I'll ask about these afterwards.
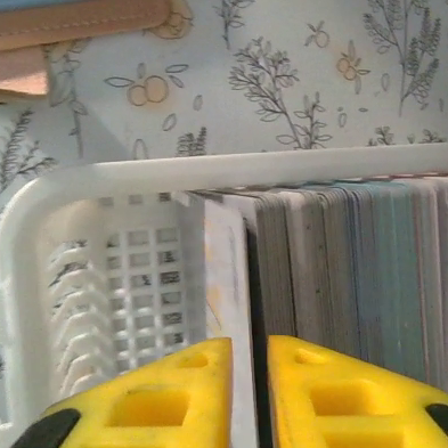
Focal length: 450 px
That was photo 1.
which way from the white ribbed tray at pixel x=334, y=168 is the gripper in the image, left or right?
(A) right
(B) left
(B)
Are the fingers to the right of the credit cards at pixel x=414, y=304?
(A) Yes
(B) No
(B)
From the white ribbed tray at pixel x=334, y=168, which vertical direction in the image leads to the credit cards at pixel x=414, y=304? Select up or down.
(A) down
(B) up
(A)
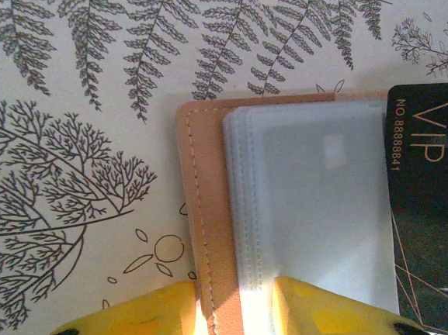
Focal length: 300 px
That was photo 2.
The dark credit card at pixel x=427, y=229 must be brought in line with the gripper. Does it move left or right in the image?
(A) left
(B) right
(A)
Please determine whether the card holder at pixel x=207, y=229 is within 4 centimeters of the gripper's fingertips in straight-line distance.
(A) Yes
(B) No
(A)
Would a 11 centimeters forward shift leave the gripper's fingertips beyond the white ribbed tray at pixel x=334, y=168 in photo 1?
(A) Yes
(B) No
(A)
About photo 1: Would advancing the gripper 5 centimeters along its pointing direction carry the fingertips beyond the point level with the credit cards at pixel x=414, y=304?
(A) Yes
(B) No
(A)
